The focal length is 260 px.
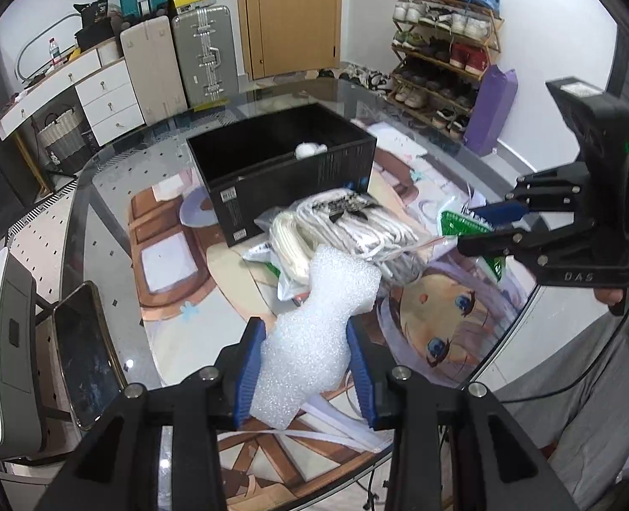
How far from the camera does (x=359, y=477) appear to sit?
13.4 cm

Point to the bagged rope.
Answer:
(341, 233)

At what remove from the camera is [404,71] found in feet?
4.354

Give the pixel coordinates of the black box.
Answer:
[282,161]

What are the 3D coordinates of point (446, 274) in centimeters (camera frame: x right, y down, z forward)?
(13.2, 1.9, 23.7)

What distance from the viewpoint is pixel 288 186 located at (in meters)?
0.231

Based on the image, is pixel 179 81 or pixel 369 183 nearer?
pixel 369 183

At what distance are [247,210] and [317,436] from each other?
0.195 m

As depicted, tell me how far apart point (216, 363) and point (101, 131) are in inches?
69.97

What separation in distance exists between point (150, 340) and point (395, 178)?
0.335 m

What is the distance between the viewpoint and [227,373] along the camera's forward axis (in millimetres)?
76

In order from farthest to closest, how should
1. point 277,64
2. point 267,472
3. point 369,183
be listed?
1. point 277,64
2. point 369,183
3. point 267,472

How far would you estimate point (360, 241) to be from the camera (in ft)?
0.560

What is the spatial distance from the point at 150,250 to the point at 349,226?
0.699 ft

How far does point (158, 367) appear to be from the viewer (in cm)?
17.5

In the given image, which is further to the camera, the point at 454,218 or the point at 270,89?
the point at 270,89

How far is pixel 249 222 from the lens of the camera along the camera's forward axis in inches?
9.35

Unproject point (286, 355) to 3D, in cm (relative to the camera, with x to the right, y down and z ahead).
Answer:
(-1.2, 4.3, 10.6)

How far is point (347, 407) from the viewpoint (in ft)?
0.549
